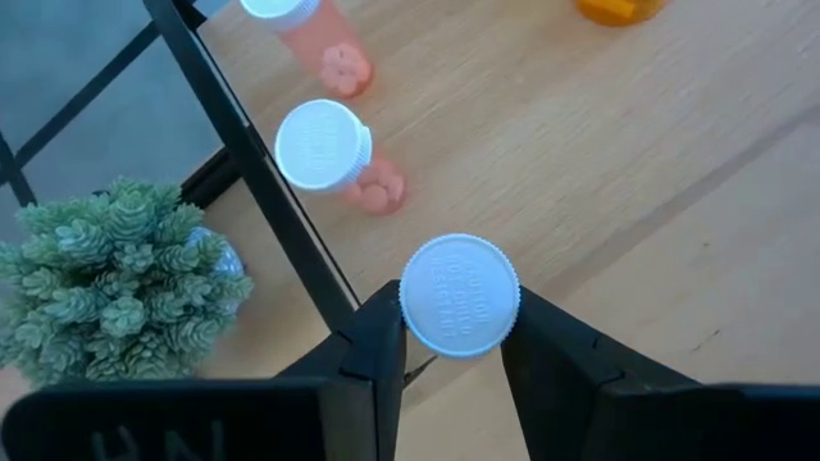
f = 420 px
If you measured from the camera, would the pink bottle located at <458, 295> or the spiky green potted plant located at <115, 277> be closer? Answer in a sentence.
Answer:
Of the pink bottle located at <458, 295> and the spiky green potted plant located at <115, 277>, the shallower in depth is the pink bottle.
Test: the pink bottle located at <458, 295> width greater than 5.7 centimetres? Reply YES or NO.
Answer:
NO
